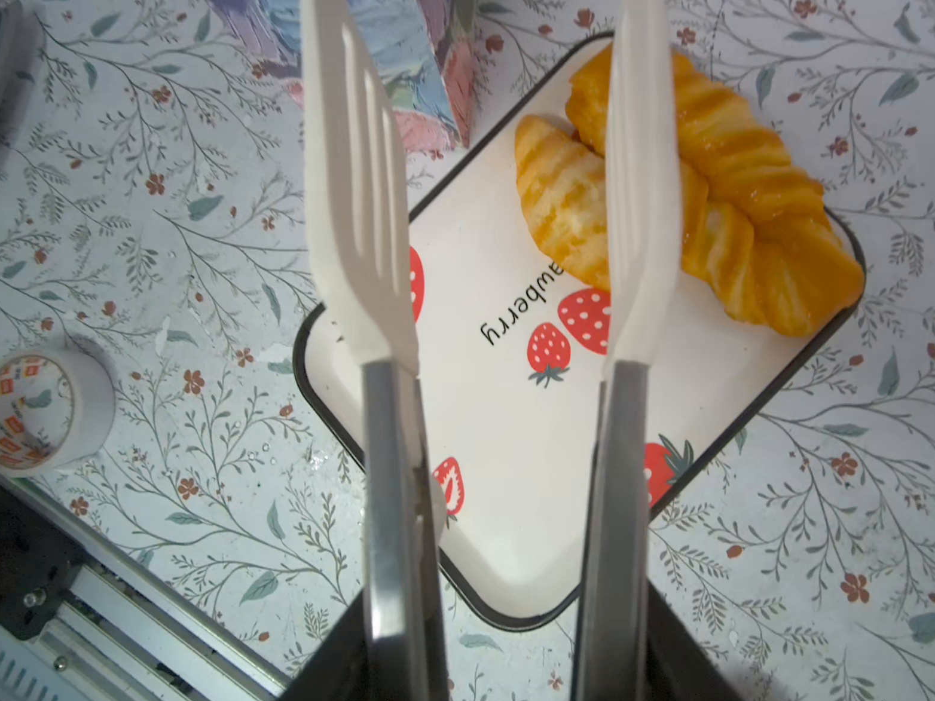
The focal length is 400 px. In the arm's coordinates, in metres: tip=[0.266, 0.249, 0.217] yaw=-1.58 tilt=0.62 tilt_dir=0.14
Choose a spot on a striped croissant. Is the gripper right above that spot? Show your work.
Striped croissant: pixel (762, 245)
Where the gripper would land: (538, 469)
Offset right in the image ~ 0.144 m
Offset up in the image ~ 0.138 m
Image right, in the arm's axes = (cos(yaw), sin(yaw)) = (cos(-1.58), sin(-1.58)) = (-0.009, -1.000)
Image up, in the arm's axes = (-sin(yaw), cos(yaw)) = (1.000, -0.009)
Move = offset right * image right + offset up * image up = 0.144 * (-0.009, -1.000) + 0.138 * (1.000, -0.009) = (0.137, -0.145) m
Goal = tip + move = (0.266, 0.249) + (0.137, -0.145) = (0.403, 0.104) m
Length of the move = sqrt(0.137**2 + (-0.145)**2) = 0.199 m
Lined up (within 0.02 m)? 0.199 >= 0.02, so no
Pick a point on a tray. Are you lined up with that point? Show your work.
Tray: pixel (507, 424)
Where the gripper would land: (538, 469)
Offset right in the image ~ -0.023 m
Offset up in the image ~ 0.030 m
Image right, in the arm's axes = (cos(yaw), sin(yaw)) = (cos(-1.58), sin(-1.58)) = (-0.009, -1.000)
Image up, in the arm's axes = (-sin(yaw), cos(yaw)) = (1.000, -0.009)
Move = offset right * image right + offset up * image up = -0.023 * (-0.009, -1.000) + 0.030 * (1.000, -0.009) = (0.030, 0.023) m
Goal = tip + move = (0.266, 0.249) + (0.030, 0.023) = (0.296, 0.272) m
Length of the move = sqrt(0.030**2 + 0.023**2) = 0.038 m
Lined up (within 0.02 m)? 0.038 >= 0.02, so no
